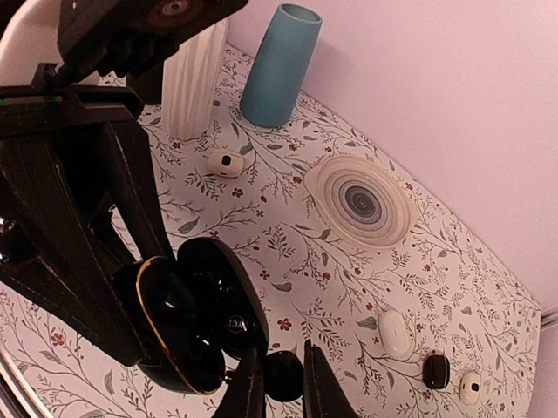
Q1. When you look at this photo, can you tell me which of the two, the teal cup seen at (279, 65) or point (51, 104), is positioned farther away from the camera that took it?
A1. The teal cup seen at (279, 65) sits farther back.

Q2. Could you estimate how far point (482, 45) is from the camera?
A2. That's 0.366 m.

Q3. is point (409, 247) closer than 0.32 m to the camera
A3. no

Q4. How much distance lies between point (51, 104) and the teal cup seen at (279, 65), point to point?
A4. My estimate is 0.400 m.

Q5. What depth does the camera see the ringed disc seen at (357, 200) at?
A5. 0.486 m, roughly.

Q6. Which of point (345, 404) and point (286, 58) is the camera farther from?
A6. That's point (286, 58).

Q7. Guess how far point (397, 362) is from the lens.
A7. 0.354 m.

